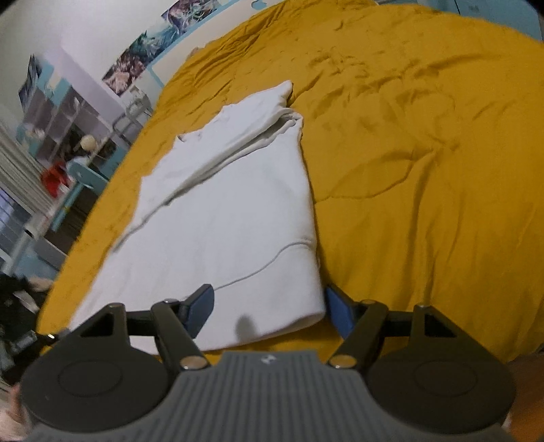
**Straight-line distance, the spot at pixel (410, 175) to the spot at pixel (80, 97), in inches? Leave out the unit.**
106.8

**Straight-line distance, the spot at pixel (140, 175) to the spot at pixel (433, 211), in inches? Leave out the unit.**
37.1

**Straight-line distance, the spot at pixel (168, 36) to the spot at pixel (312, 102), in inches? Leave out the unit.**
81.7

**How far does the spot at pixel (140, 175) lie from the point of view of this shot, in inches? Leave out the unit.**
33.7

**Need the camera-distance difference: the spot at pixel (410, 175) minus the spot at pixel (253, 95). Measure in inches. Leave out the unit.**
-16.5

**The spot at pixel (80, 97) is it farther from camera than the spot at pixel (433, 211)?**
Yes

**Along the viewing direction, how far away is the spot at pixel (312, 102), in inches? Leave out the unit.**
14.7

